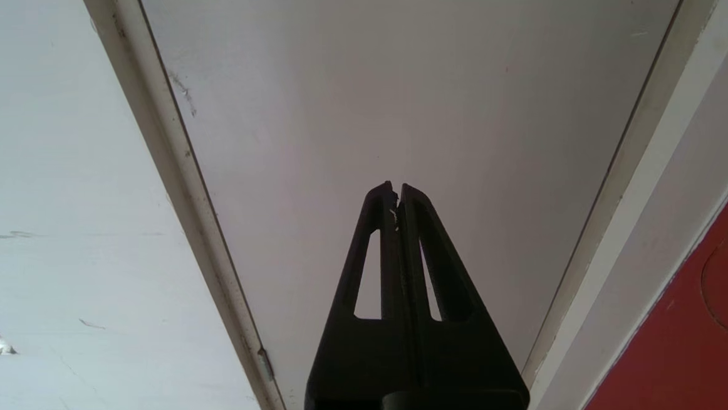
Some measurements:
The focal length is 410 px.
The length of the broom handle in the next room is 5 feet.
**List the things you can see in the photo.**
A black gripper, a pale door in a frame with a hinge, a white wall and a red surface are in view.

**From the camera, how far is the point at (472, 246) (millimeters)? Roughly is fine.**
Approximately 582 millimeters

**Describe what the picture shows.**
A closed black gripper points toward a plain pale door set in a frame, with a scuffed white surface on the left and a red surface at the lower right.

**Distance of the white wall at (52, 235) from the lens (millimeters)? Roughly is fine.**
Approximately 545 millimeters

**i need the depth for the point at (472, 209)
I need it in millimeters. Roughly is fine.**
Approximately 538 millimeters

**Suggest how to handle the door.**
Push or pull it gently on the side away from the hinge, and keep the gripper from scraping its surface.

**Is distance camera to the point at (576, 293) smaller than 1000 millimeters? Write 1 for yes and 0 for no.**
1

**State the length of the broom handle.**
The broom handle is 5 feet long.

